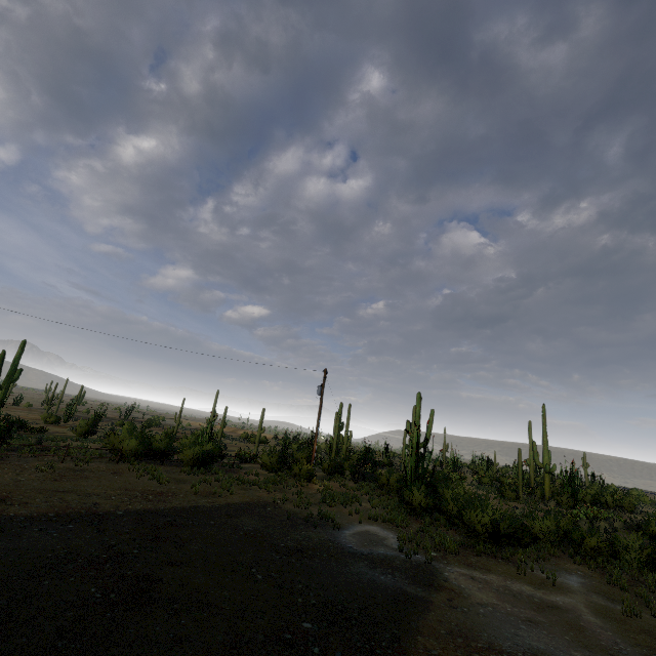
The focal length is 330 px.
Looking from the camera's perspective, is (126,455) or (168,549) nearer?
(168,549)

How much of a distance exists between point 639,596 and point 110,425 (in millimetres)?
82496

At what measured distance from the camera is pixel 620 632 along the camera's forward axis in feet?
26.5

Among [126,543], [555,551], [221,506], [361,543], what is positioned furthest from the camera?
[555,551]

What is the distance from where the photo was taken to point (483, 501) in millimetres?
14078

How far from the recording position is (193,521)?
10.9 meters

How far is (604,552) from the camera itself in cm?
1452

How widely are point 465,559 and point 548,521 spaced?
264 inches

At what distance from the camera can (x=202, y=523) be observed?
1088 centimetres

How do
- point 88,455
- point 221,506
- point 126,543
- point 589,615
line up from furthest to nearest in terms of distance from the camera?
point 88,455 > point 221,506 > point 589,615 > point 126,543

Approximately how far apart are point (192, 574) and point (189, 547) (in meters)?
1.58

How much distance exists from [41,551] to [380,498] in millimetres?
17684

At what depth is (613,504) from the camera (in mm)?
35594

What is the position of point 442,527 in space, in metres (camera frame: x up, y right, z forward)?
(-10.04, 5.75, 16.52)

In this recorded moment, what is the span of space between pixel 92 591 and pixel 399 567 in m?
7.98

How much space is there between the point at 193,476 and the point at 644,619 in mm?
18976

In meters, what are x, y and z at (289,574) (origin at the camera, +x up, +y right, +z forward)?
(-6.13, -0.96, 8.16)

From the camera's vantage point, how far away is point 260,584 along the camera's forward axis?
7.37m

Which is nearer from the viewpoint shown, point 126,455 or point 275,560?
point 275,560

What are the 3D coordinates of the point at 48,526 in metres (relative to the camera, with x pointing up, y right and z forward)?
(-5.13, -7.22, 8.48)

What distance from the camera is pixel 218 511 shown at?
12.7 m

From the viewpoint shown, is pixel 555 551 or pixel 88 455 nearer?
pixel 555 551

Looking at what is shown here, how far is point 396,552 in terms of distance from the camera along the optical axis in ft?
37.3
